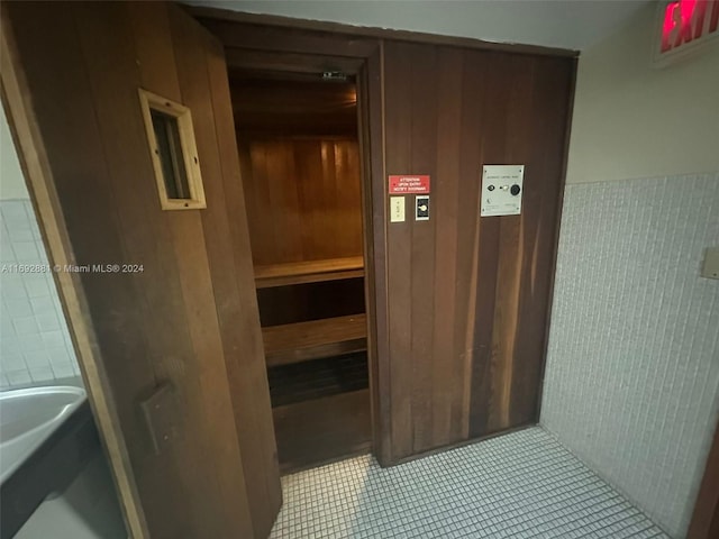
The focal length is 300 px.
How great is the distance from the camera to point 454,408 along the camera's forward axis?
5.64 feet

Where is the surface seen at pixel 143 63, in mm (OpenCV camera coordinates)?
(-539, -513, 750)

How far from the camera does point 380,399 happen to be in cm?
156

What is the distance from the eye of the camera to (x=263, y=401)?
51.0 inches

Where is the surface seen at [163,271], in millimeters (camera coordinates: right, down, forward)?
(-531, 5, 816)

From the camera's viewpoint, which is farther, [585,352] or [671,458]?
[585,352]

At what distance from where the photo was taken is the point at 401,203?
4.41ft

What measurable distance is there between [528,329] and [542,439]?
27.8 inches

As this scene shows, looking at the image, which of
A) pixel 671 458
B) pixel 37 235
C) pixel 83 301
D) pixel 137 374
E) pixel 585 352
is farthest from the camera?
pixel 585 352

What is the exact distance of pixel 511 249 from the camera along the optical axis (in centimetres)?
156

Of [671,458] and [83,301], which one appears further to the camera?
[671,458]

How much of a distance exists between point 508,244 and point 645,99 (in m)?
0.74

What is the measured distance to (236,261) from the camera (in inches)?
43.2

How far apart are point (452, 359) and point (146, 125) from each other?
5.25ft

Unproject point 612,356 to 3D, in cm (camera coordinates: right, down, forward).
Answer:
(120, 41, 143)

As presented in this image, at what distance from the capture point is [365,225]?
1.40 meters

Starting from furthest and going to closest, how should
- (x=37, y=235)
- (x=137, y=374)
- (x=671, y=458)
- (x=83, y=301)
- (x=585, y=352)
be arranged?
(x=585, y=352)
(x=671, y=458)
(x=37, y=235)
(x=137, y=374)
(x=83, y=301)

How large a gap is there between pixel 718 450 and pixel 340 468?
1.58 m

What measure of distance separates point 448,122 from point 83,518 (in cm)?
198

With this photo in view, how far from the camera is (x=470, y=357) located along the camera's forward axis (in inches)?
65.4

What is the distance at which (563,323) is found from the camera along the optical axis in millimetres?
1659

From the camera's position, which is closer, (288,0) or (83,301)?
(83,301)

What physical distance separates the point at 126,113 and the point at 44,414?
927mm
